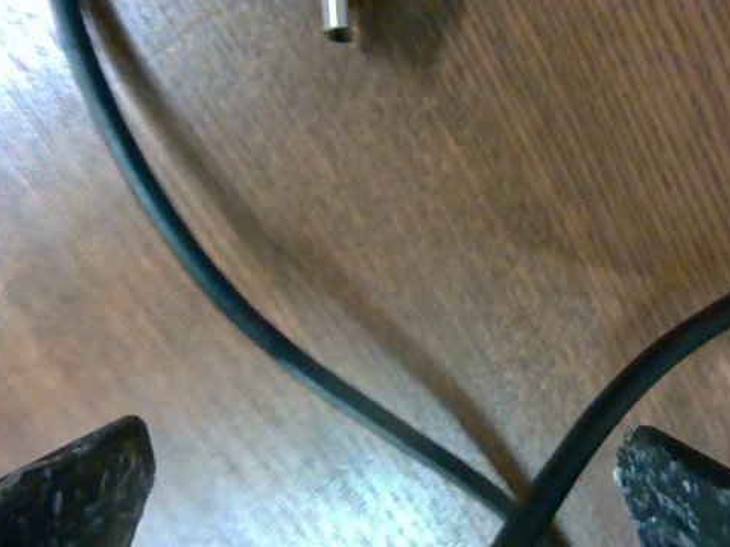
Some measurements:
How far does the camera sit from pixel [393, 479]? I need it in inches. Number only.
4.9

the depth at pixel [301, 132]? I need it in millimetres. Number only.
109

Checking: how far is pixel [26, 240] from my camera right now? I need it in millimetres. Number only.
126

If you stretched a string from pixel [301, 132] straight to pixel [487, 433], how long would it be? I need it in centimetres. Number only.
8.2

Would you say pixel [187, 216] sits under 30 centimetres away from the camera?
Yes.

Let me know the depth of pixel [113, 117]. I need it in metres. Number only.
0.114

